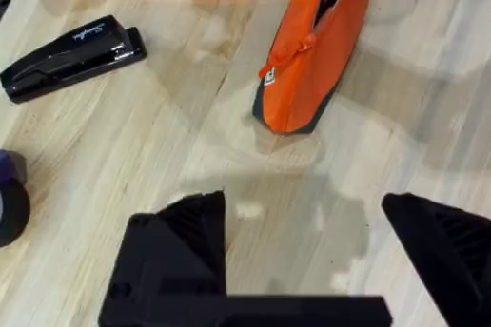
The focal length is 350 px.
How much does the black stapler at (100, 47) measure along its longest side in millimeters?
175 millimeters
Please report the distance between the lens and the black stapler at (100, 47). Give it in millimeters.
402 millimeters
